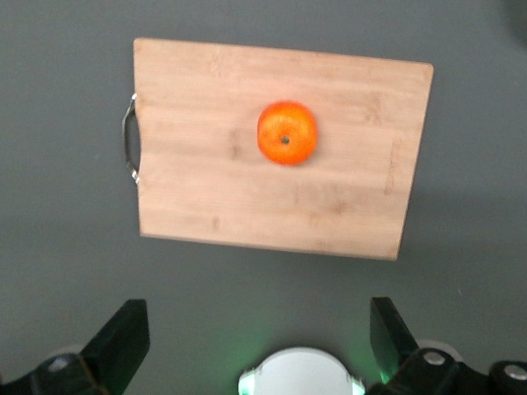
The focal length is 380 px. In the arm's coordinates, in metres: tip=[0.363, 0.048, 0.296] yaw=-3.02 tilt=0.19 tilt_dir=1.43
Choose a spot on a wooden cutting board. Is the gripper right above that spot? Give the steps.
Wooden cutting board: at (210, 188)
Spot straight below the gripper: (288, 162)
Offset right in the image: about -0.097 m
Offset up in the image: about -0.033 m
Image right, in the arm's axes = (cos(yaw), sin(yaw)) = (cos(-3.02), sin(-3.02)) = (-0.993, -0.121)
Image up, in the arm's axes = (-sin(yaw), cos(yaw)) = (0.121, -0.993)
Move = offset right * image right + offset up * image up = -0.097 * (-0.993, -0.121) + (-0.033) * (0.121, -0.993) = (0.092, 0.045) m
Goal = tip + move = (0.363, 0.048) + (0.092, 0.045) = (0.455, 0.093) m
Distance to move = sqrt(0.092^2 + 0.045^2) = 0.102 m
Lined up (within 0.02 m)? 0.102 >= 0.02, so no
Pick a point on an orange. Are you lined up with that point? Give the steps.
Orange: at (287, 125)
Spot straight below the gripper: (288, 162)
Offset right in the image: about 0.001 m
Offset up in the image: about 0.051 m
Image right, in the arm's axes = (cos(yaw), sin(yaw)) = (cos(-3.02), sin(-3.02)) = (-0.993, -0.121)
Image up, in the arm's axes = (-sin(yaw), cos(yaw)) = (0.121, -0.993)
Move = offset right * image right + offset up * image up = 0.001 * (-0.993, -0.121) + 0.051 * (0.121, -0.993) = (0.005, -0.051) m
Goal = tip + move = (0.363, 0.048) + (0.005, -0.051) = (0.368, -0.003) m
Distance to move = sqrt(0.005^2 + (-0.051)^2) = 0.051 m
Lined up (within 0.02 m)? 0.051 >= 0.02, so no
